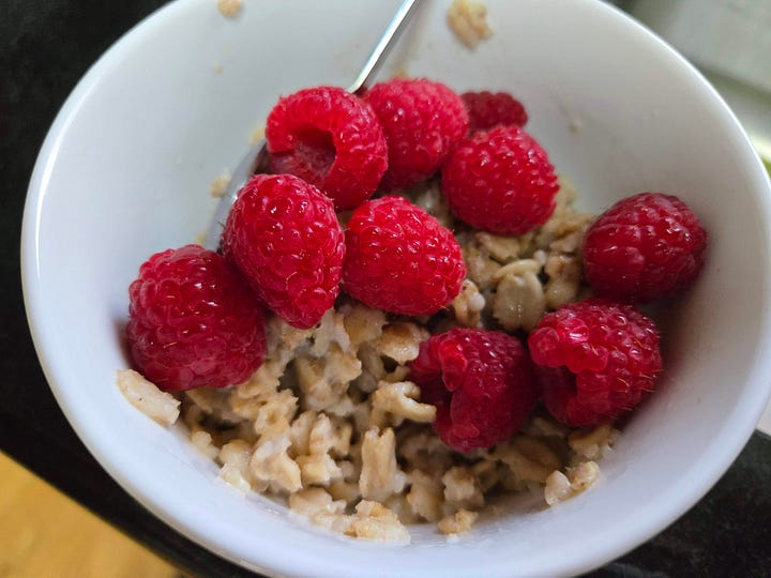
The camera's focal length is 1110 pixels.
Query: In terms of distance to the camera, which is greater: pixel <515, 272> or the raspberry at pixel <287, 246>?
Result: Pixel <515, 272>
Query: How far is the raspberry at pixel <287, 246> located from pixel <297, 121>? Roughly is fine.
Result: Around 28 mm
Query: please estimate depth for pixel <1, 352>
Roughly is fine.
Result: Around 190 mm
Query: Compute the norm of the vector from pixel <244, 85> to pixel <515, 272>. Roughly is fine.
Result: Around 58 mm
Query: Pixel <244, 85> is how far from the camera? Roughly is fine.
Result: Around 195 mm
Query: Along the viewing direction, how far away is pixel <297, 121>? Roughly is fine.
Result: Around 178 mm
